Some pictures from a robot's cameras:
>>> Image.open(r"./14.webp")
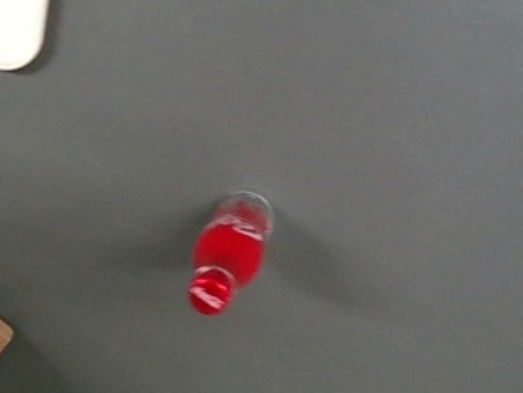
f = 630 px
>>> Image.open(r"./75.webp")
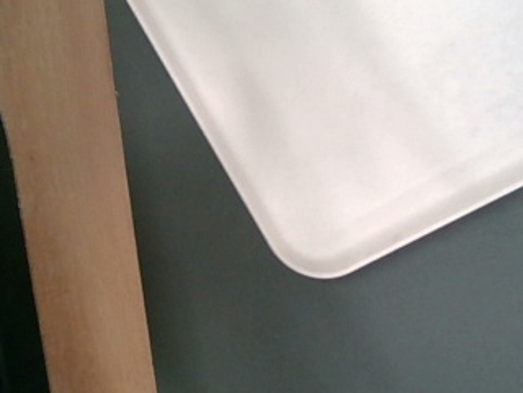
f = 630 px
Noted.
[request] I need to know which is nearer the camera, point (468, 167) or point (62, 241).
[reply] point (62, 241)
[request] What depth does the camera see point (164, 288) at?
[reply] 16.6 in
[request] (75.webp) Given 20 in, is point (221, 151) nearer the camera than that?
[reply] yes
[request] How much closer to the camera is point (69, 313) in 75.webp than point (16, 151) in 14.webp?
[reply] 16.5 in
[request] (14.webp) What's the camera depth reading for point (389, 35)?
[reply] 21.5 in
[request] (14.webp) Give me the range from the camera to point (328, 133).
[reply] 22.5 in
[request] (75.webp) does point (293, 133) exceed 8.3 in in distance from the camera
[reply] yes
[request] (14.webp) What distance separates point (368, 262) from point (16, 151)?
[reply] 13.7 in
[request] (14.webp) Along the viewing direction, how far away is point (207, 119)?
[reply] 22.7 in
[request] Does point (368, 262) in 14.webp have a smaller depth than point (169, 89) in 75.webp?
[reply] no
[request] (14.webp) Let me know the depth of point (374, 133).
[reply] 22.3 in
